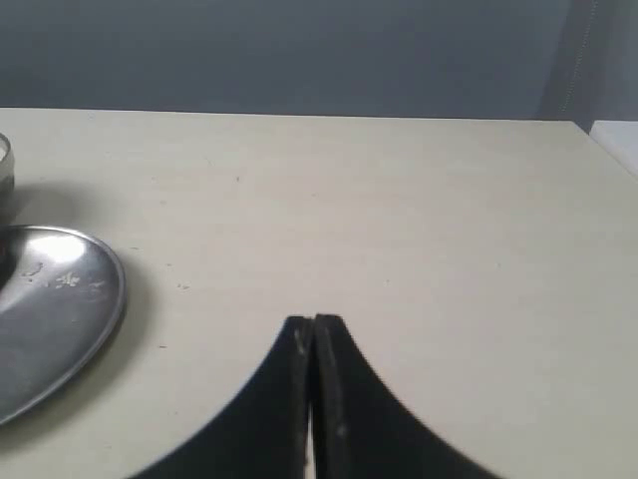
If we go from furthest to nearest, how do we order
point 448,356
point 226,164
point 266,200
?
point 226,164
point 266,200
point 448,356

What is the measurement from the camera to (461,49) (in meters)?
0.85

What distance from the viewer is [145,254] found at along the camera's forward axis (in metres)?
0.42

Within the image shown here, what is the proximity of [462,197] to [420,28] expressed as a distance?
1.418ft

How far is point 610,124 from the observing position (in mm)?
648

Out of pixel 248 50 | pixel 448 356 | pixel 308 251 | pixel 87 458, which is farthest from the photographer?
pixel 248 50

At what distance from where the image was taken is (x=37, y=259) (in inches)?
15.69

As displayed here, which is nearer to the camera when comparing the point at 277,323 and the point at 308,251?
the point at 277,323

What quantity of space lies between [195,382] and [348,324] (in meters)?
0.11

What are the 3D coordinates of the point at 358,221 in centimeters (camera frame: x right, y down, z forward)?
(3.9, 0.2, 46.5)

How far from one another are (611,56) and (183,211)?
2.519 feet

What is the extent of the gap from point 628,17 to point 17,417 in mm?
950

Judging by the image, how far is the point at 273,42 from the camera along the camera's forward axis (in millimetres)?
807

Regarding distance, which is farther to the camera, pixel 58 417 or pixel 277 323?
pixel 277 323

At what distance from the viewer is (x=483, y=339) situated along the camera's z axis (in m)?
0.35

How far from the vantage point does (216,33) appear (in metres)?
0.79

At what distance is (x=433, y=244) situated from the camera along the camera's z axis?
0.44 metres

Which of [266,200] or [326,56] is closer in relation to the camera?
[266,200]

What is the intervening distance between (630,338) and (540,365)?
78 millimetres

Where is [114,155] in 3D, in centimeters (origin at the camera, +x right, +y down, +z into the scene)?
(-23.2, -7.3, 56.5)

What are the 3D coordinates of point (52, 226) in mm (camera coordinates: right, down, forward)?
(-240, 6, 449)

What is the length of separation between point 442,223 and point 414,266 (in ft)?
0.25

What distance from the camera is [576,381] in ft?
1.05
